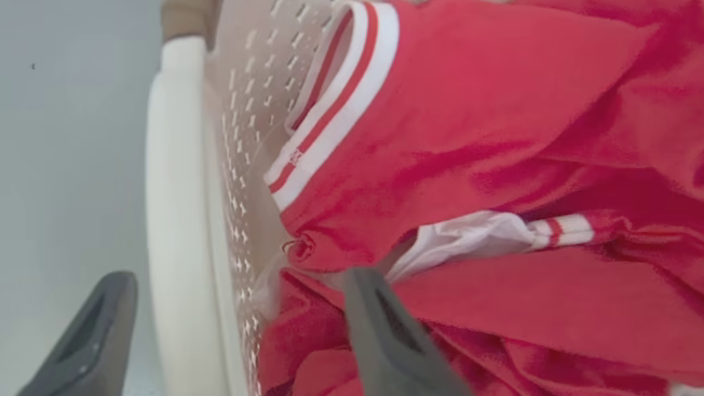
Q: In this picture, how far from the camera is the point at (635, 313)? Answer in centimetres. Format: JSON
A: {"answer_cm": 19.8}
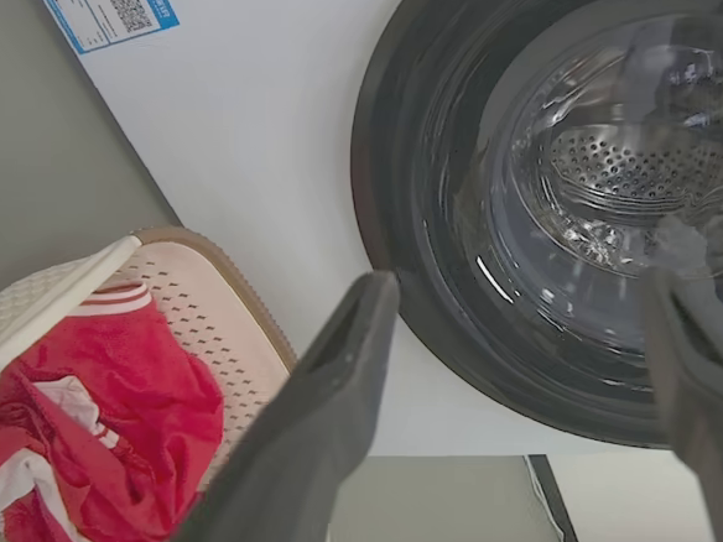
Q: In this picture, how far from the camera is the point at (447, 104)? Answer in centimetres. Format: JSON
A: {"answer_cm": 49.6}
